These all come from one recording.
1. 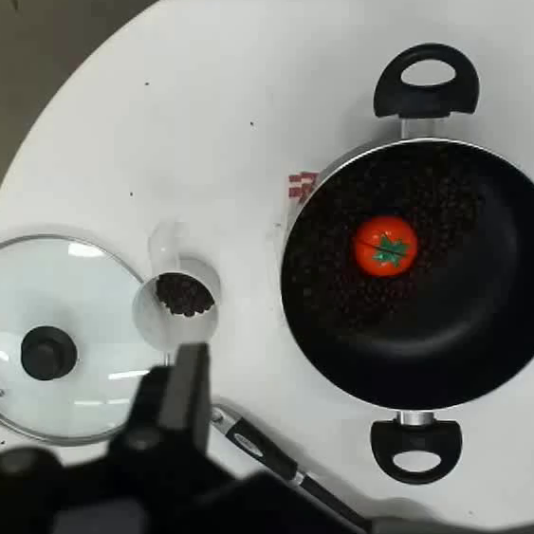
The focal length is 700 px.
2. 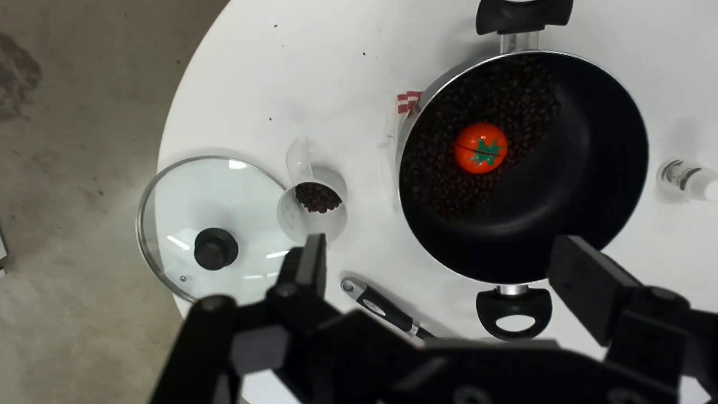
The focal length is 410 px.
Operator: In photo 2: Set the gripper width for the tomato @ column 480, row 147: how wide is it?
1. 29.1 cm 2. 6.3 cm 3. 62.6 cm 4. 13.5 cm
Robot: 2
